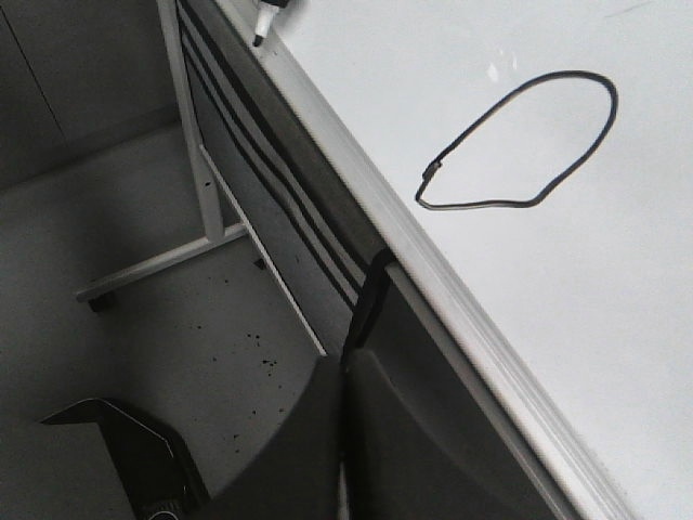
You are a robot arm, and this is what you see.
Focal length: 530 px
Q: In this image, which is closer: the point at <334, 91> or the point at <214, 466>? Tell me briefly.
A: It looks like the point at <334, 91> is nearer.
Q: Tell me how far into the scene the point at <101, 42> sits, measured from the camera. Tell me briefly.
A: Approximately 104.4 centimetres.
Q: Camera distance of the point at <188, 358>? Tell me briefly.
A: I'd say 112.5 centimetres.
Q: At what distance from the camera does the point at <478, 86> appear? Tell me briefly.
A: Its depth is about 25.2 centimetres.
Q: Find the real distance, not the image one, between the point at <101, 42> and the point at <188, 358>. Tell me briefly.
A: Close to 65.4 centimetres.
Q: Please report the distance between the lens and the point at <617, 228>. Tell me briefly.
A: Somewhere near 21.6 centimetres.
